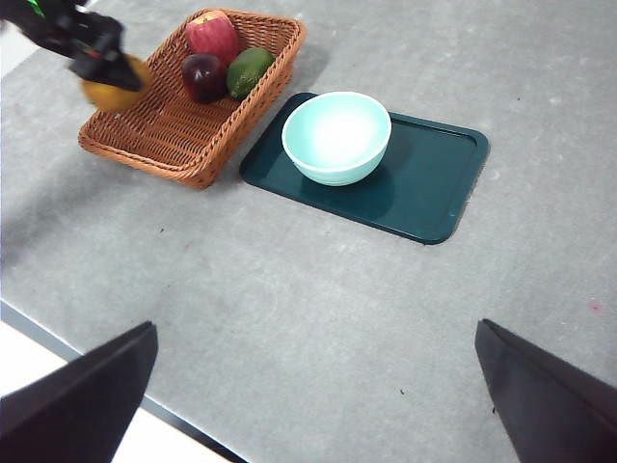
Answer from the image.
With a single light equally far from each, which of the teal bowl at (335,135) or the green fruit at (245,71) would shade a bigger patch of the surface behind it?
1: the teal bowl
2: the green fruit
1

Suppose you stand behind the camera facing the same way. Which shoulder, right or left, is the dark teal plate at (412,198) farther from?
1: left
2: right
1

